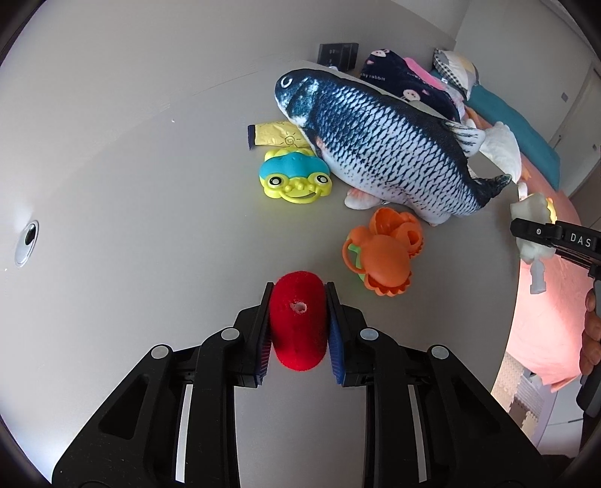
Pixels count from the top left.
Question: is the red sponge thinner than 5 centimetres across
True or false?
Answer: True.

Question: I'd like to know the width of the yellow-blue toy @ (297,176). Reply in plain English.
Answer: The real-world width of the yellow-blue toy @ (297,176) is close to 5.2 centimetres.

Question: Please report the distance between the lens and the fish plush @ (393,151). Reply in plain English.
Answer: The fish plush @ (393,151) has a depth from the camera of 14.1 centimetres.

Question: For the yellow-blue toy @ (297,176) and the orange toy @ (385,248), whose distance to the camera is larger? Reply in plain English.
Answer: Ranking the yellow-blue toy @ (297,176) and the orange toy @ (385,248) by depth, the farther comes out as the yellow-blue toy.

